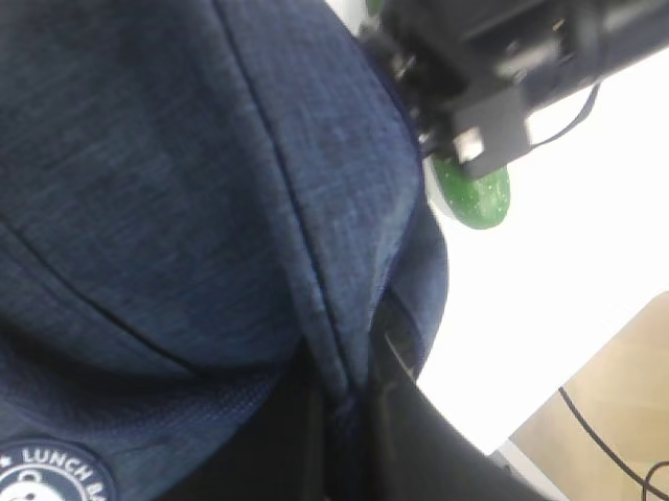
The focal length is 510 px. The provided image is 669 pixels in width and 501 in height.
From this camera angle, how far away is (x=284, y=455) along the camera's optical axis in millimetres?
71

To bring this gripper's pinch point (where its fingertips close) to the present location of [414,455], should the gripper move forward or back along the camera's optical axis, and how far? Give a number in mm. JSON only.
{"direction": "back", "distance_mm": 49}

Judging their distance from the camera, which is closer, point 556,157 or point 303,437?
point 303,437

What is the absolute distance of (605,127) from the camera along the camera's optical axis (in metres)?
0.393

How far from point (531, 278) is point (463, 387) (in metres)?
0.092

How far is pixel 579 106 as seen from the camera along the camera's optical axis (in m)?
0.386

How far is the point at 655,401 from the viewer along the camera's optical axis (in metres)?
1.330

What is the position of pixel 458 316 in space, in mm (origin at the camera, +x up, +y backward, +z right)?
(-57, -350, 84)

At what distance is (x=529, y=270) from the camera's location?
36.9 cm

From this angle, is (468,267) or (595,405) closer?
(468,267)

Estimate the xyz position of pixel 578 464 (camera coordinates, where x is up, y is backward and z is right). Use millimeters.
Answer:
(-554, -1241, 583)

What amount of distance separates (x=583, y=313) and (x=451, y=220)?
0.422 feet

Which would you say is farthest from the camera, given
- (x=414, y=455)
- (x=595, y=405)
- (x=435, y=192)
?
(x=595, y=405)

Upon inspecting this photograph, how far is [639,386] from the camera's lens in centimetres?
131.6

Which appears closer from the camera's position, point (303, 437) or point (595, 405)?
point (303, 437)

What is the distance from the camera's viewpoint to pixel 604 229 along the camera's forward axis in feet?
1.280

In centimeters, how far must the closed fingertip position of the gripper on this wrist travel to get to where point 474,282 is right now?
25.3

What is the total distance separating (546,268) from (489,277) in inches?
1.86

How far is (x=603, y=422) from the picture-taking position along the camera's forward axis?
128.1cm

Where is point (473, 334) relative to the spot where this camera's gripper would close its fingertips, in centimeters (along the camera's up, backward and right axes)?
(-3.4, -23.4, 9.2)

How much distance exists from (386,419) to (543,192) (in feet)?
1.089

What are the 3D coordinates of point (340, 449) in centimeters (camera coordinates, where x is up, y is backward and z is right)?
(-3.7, -8.8, 0.1)

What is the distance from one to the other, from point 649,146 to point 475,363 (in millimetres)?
223

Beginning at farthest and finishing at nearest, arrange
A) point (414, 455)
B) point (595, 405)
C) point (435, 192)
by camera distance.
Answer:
1. point (595, 405)
2. point (435, 192)
3. point (414, 455)

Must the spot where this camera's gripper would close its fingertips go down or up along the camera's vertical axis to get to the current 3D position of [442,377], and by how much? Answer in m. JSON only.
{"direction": "down", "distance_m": 0.061}

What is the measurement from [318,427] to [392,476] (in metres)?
0.017

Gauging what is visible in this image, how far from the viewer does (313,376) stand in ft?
0.309
